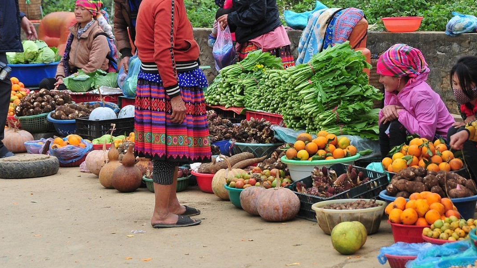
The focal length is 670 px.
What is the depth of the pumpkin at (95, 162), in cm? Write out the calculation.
Edge pixels: (105, 145), (88, 170)
Actual size ≈ 30.4 cm
Apparent size = √((105 − 88)² + (170 − 145)²) = 30 px
Distance = focal length × actual size / apparent size = 670 × 30.4 / 30 = 678.9 cm
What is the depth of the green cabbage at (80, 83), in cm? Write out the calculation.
Edge pixels: (64, 81), (92, 81)
Actual size ≈ 38.0 cm
Apparent size = 92 − 64 = 28 px
Distance = focal length × actual size / apparent size = 670 × 38.0 / 28 = 909.3 cm
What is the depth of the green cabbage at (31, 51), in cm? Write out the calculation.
Edge pixels: (28, 40), (28, 62)
Actual size ≈ 35.2 cm
Apparent size = 62 − 40 = 22 px
Distance = focal length × actual size / apparent size = 670 × 35.2 / 22 = 1072.0 cm
